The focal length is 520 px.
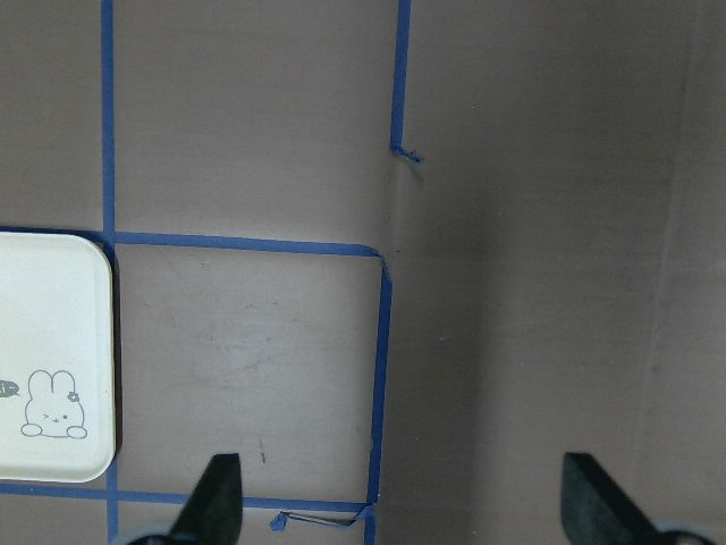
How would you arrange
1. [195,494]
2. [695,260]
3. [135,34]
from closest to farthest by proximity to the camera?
[195,494], [135,34], [695,260]

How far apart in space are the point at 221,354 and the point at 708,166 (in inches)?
17.64

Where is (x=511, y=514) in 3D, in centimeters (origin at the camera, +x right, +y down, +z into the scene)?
(13.3, 22.6, 48.8)

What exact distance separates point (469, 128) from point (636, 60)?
148 mm

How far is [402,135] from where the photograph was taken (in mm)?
436

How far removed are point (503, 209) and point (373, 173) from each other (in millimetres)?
114

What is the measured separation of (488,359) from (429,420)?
0.08 meters

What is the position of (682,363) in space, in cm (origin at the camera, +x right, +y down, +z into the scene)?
(28.1, 8.2, 46.8)

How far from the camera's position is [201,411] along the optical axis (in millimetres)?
470

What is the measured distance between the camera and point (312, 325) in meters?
0.46

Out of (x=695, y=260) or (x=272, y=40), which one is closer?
(x=272, y=40)

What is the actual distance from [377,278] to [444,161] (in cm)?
11.4

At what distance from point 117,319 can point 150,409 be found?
0.281 feet

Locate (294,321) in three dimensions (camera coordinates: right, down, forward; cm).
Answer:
(-6.4, 4.4, 45.9)

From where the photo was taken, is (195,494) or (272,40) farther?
(272,40)

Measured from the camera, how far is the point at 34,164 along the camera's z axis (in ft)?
1.44

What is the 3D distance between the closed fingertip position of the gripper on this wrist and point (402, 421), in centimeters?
32.2

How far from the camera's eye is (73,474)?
47.7 cm

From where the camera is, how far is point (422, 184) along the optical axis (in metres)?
0.44

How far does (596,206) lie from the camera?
1.464 feet

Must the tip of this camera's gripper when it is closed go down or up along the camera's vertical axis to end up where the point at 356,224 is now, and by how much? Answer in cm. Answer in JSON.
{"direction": "up", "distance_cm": 9.9}

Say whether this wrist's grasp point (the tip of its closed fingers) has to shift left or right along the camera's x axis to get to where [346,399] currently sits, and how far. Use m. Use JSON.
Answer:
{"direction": "left", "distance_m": 0.031}

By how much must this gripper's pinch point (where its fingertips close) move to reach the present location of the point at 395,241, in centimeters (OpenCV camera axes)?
(1.2, -8.5, 28.9)

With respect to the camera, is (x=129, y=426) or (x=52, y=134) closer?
(x=52, y=134)

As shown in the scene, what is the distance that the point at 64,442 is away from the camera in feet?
1.55

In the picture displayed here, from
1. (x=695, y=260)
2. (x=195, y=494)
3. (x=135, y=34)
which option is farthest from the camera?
(x=695, y=260)

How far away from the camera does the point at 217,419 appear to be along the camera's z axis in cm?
47.1
